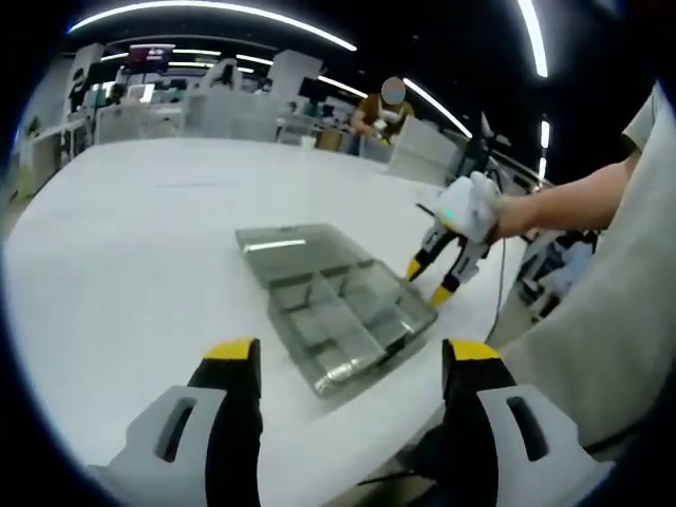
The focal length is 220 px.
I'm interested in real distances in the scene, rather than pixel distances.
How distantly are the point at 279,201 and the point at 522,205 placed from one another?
1.499 feet

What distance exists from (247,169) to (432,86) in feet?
15.604

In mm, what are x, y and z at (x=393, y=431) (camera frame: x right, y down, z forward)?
(42, 172, 152)

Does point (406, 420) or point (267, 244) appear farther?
point (267, 244)

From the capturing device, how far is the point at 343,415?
15.7cm

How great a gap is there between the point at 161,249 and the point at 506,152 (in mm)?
5407

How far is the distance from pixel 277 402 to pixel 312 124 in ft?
10.570

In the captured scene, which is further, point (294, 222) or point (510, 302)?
point (510, 302)

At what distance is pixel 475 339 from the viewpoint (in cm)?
29.2

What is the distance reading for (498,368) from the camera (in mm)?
70

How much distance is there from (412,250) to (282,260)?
296 mm

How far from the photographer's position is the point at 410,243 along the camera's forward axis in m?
0.506

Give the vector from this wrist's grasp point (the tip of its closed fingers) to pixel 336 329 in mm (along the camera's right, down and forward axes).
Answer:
(-10, 38, 104)

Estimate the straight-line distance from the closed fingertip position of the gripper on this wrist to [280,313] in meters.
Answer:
0.090

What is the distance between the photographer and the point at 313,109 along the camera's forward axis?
3.389 meters

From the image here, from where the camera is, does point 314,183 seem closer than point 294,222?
No

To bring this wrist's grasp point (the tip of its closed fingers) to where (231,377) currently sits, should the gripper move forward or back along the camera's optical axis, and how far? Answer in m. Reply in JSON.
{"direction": "back", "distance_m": 0.057}

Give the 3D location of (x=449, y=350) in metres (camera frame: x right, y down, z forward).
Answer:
(0.051, 0.052, 0.095)

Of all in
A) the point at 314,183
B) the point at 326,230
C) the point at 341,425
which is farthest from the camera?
the point at 314,183

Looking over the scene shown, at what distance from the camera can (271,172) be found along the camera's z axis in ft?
2.050

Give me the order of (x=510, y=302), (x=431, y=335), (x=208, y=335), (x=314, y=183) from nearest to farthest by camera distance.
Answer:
1. (x=208, y=335)
2. (x=431, y=335)
3. (x=314, y=183)
4. (x=510, y=302)

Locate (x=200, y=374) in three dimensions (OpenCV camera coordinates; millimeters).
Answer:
(-60, 52, 65)

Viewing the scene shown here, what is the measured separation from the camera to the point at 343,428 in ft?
0.480

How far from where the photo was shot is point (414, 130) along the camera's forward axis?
111.3cm

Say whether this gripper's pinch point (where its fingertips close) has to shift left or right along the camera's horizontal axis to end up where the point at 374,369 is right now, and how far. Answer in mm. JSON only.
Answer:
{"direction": "right", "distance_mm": 31}

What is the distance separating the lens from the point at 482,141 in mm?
1699

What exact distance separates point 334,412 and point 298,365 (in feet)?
0.187
